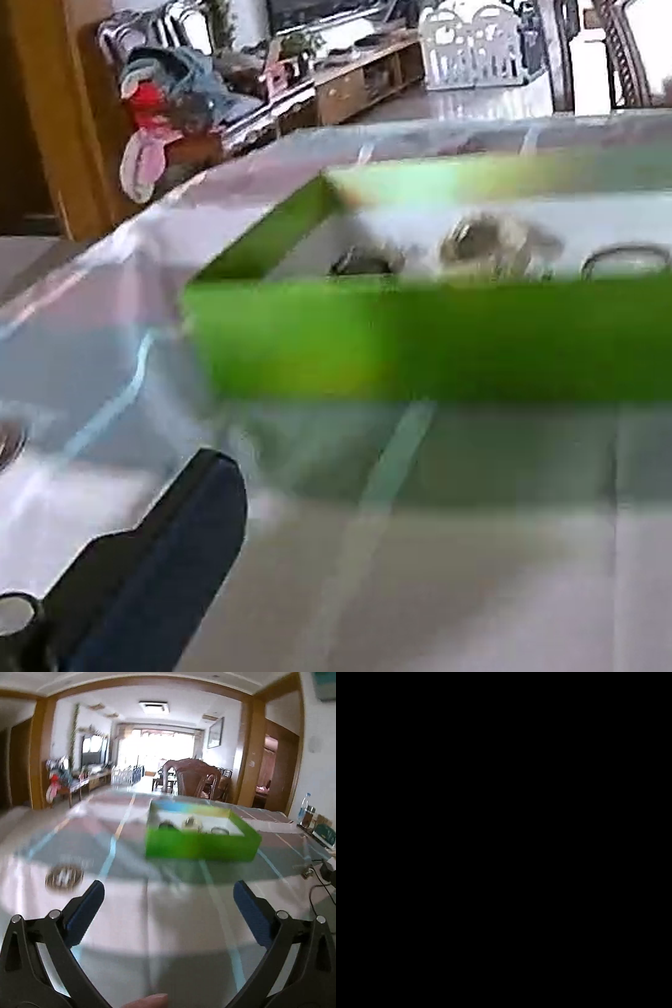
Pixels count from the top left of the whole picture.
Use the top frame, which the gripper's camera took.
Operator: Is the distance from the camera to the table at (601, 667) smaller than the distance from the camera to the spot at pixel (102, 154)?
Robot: Yes.
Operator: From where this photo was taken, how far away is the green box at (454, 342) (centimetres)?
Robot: About 36.6 cm.
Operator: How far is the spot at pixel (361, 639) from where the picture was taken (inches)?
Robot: About 10.7 in.
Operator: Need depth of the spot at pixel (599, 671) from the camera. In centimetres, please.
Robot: About 22.9 cm.
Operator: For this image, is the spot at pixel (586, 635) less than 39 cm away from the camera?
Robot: Yes.
